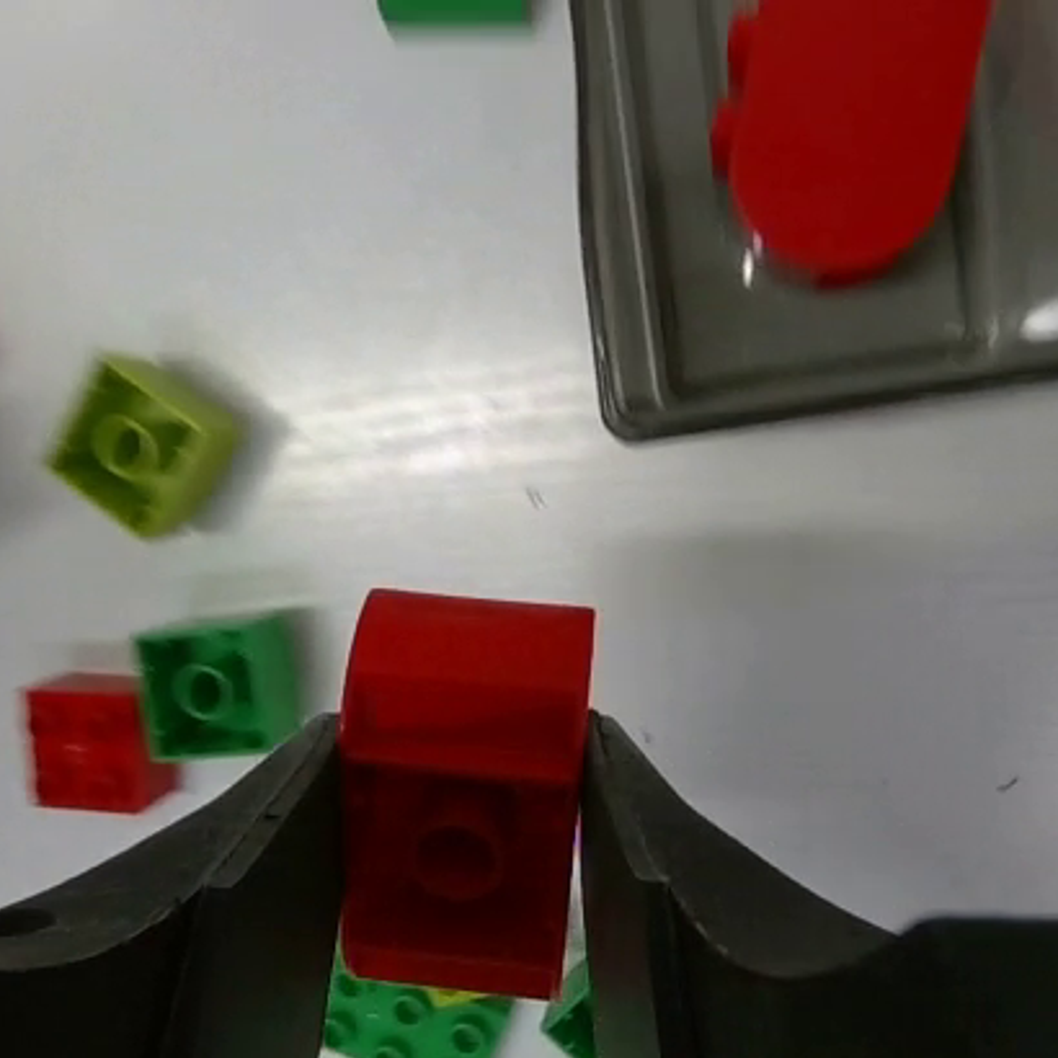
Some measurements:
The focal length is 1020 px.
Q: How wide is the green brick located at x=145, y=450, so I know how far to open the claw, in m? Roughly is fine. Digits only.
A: 0.04
